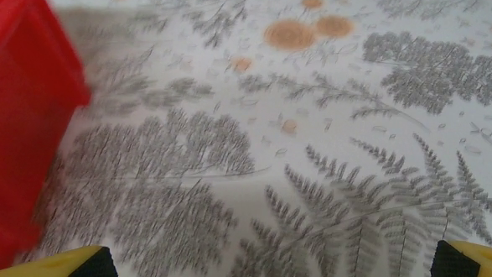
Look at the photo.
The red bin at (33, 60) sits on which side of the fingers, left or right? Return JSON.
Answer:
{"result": "left"}
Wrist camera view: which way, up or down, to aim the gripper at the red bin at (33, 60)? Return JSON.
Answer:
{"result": "up"}
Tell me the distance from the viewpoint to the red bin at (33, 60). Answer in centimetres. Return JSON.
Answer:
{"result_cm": 15.5}
